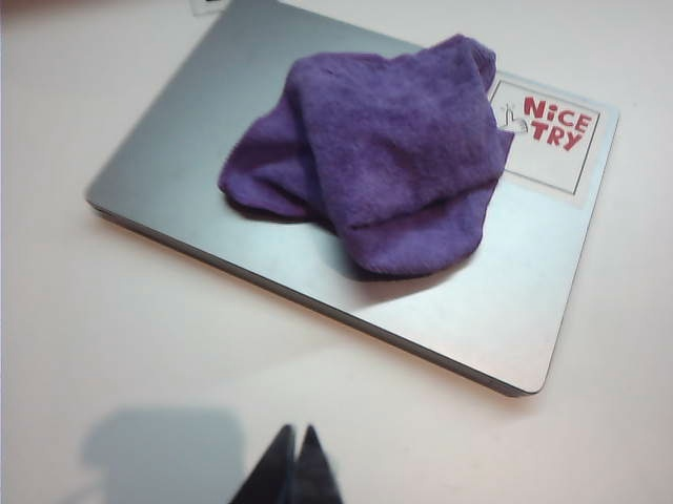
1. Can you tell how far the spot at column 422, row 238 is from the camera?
29.5 centimetres
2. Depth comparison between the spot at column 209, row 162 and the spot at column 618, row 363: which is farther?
the spot at column 209, row 162
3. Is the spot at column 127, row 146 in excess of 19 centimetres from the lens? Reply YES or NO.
YES
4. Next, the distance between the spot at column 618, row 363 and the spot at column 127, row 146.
36.3 centimetres
